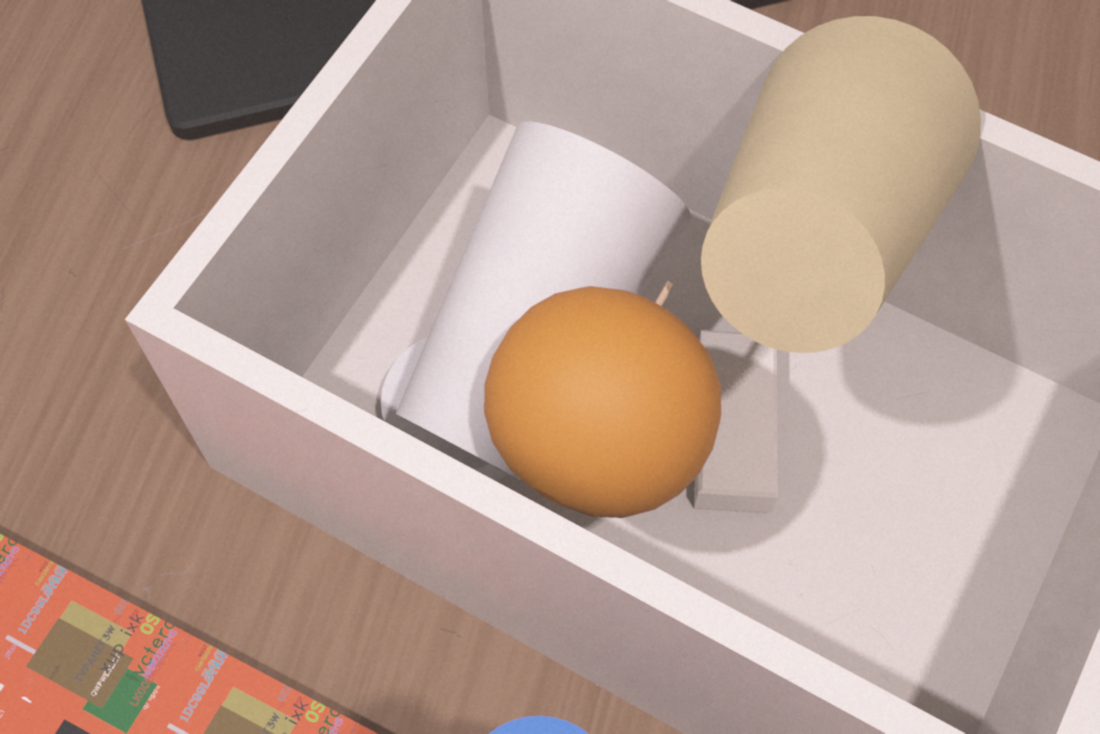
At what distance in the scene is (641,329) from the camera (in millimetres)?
407

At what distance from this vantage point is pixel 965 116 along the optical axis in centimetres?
44.4

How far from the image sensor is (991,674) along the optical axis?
503 mm

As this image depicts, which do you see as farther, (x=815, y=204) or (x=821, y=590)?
(x=821, y=590)

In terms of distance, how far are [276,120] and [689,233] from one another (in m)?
0.183

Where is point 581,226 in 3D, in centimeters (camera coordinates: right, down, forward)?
(1.0, -4.5, 45.9)

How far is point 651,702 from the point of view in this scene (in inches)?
19.06

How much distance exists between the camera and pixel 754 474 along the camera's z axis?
516 mm

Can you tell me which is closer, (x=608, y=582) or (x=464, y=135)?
(x=608, y=582)

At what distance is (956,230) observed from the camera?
50.7 centimetres

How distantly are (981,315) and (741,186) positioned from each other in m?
0.187

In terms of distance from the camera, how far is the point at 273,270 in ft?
1.594

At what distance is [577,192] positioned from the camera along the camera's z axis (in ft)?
1.507

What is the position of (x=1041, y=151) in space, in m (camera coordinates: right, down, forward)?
(0.158, -0.069, 0.459)

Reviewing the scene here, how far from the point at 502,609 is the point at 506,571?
4.8 centimetres

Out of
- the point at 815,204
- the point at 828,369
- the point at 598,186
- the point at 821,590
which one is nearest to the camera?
the point at 815,204

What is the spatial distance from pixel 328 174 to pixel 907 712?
0.258 metres
